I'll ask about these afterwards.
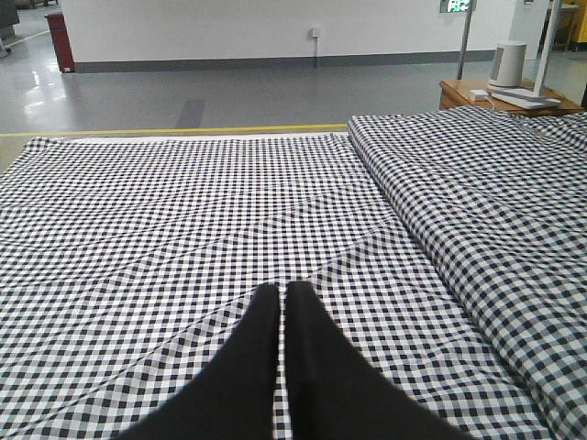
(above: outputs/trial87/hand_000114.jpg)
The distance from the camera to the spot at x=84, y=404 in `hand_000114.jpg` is sixty centimetres.
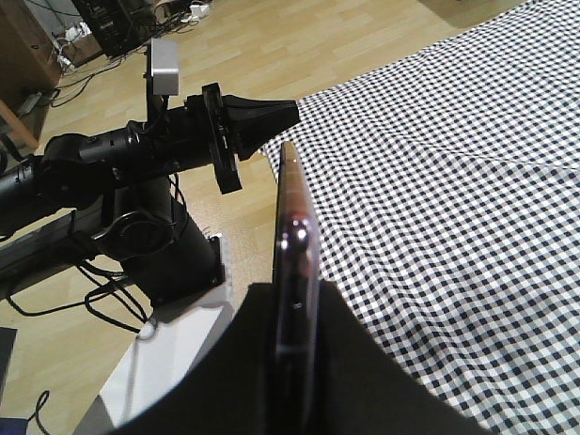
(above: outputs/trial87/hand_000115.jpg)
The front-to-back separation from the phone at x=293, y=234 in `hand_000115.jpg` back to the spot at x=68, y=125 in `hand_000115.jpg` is two hundred sixty-six centimetres.
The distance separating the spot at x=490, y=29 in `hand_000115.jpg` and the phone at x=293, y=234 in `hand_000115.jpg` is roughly one hundred forty centimetres.
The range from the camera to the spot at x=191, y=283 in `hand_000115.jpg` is fifty-six centimetres.
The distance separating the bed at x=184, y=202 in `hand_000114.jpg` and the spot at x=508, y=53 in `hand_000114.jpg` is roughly one hundred fifty-two centimetres.
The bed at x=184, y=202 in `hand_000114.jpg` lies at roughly one hundred twelve centimetres from the camera.
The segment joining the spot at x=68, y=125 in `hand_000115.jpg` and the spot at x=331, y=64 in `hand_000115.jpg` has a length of one hundred sixty centimetres.
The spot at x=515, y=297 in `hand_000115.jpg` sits seventy-four centimetres from the camera.
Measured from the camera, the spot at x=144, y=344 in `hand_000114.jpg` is seventy centimetres away.
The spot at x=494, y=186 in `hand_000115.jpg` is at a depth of ninety centimetres.
